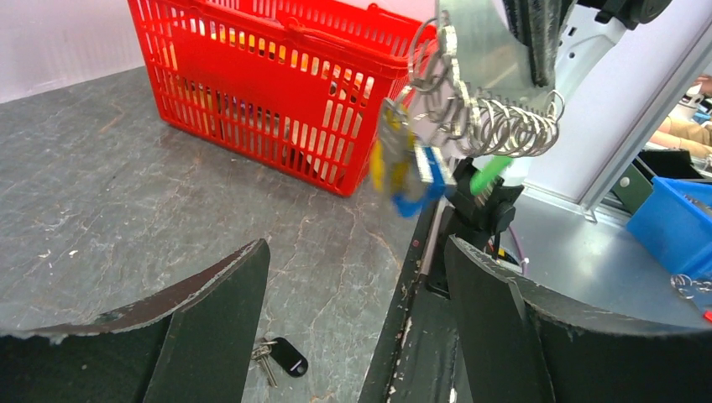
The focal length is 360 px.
Q: Viewing this photo the right way up, on which side of the black-capped key near (285, 354) does the coil near (493, 128) appear: left or right?
A: Right
Q: Would pushing the black-capped key near (285, 354) toward the coil near (493, 128) send it rightward in this image?
A: Yes
Q: A caption banner slides in from one edge of the photo. From which edge, top or bottom, must it come to cover the coil near (493, 128) before the black-capped key near (285, 354)?
A: Top
Q: A rope from the camera is just long enough to reach the coil near (493, 128). Would it reach the black-capped key near (285, 354) too?
A: No
